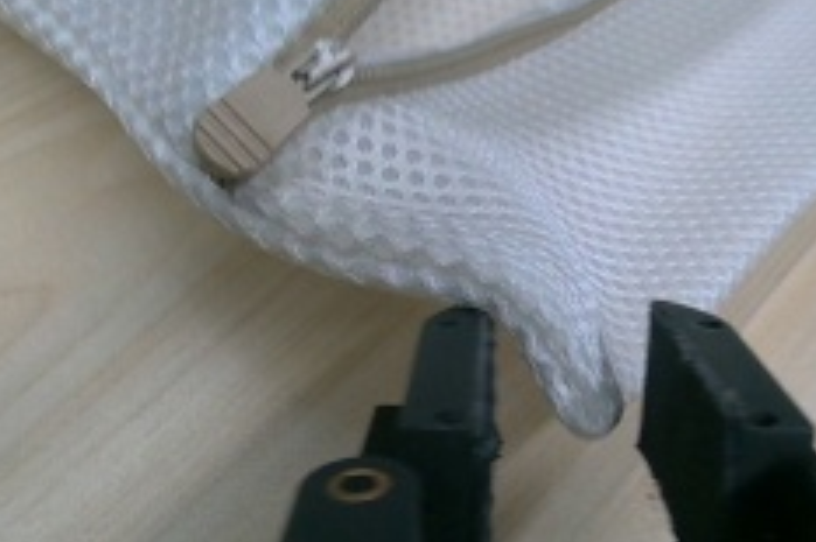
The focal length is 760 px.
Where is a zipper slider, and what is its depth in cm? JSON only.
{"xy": [253, 117], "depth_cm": 12.2}
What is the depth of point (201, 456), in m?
0.13
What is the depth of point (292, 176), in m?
0.12
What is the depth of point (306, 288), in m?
0.14
